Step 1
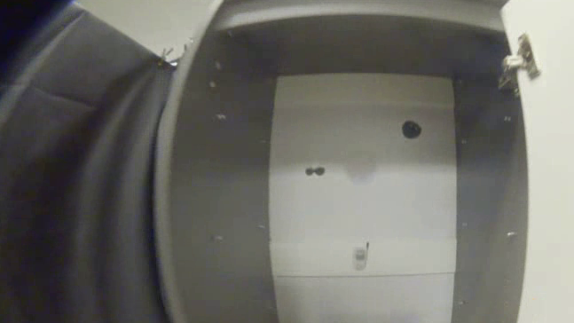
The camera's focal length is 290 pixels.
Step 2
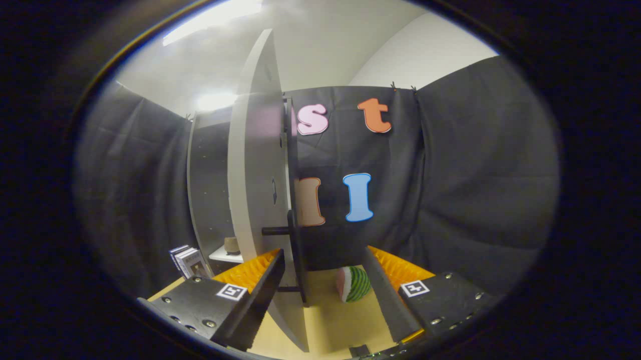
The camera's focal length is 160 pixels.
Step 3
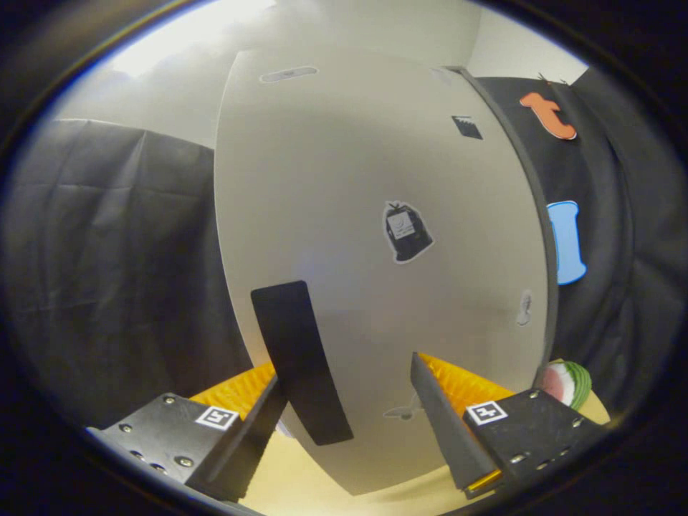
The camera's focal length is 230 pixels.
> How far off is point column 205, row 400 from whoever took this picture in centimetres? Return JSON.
{"answer_cm": 7.0}
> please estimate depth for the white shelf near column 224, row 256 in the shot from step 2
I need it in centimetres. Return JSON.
{"answer_cm": 50.8}
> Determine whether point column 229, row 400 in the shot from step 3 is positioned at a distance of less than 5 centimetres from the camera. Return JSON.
{"answer": false}
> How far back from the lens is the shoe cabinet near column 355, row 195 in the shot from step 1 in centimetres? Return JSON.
{"answer_cm": 55.7}
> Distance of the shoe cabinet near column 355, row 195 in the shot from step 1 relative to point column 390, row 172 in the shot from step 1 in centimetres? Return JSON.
{"answer_cm": 8.8}
